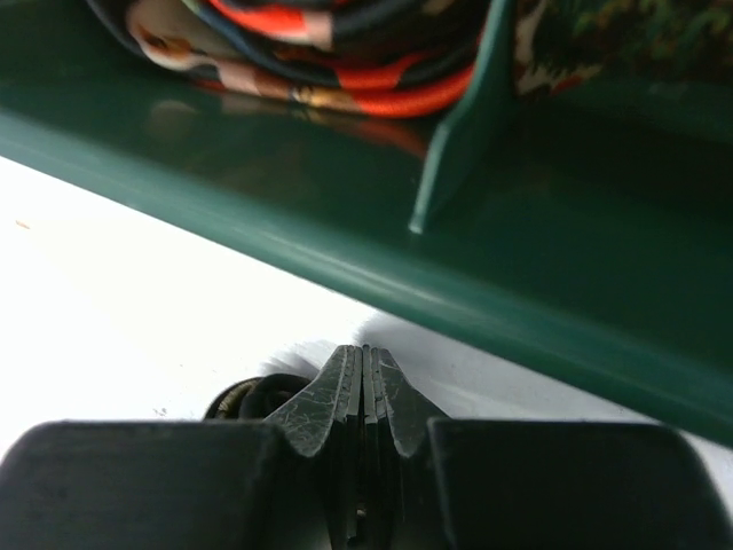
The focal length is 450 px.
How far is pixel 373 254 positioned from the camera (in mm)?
39

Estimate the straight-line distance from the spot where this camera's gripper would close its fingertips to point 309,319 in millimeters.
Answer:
20

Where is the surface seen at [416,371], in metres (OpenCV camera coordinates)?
(0.018, 0.033, 0.151)

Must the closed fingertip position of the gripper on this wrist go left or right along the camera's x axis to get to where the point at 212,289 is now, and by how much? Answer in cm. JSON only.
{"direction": "left", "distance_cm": 5.6}

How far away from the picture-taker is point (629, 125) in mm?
85

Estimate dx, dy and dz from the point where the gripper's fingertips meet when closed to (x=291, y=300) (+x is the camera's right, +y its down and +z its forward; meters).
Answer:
(-0.023, -0.009, 0.012)

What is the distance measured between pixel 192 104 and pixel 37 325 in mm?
254

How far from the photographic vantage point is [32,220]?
8.13 inches

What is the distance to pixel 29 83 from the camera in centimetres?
5.9

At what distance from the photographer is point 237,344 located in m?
0.18

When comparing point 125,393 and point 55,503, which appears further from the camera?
point 125,393

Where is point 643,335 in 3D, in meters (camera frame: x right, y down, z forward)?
(0.021, 0.005, 0.033)

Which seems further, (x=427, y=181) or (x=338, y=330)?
(x=338, y=330)

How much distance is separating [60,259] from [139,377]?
69 mm

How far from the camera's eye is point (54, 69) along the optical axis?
62mm

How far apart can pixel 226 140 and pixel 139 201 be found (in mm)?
13

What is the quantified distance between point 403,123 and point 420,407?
2.02 inches

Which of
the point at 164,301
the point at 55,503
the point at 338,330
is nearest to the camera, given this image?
the point at 55,503

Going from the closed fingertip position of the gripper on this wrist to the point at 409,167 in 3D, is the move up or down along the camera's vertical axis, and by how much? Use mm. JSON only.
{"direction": "up", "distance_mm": 31}

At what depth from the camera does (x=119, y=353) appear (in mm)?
227

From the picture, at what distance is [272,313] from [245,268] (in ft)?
0.06

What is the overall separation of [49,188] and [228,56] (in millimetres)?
167

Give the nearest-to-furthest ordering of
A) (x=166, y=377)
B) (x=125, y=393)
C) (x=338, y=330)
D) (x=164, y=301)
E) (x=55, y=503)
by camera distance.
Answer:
(x=55, y=503) < (x=338, y=330) < (x=164, y=301) < (x=166, y=377) < (x=125, y=393)

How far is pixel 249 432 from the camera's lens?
31 mm

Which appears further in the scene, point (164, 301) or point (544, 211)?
point (164, 301)

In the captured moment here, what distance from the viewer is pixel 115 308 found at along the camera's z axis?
210 mm

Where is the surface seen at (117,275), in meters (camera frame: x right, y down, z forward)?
(-0.109, 0.001, 0.198)
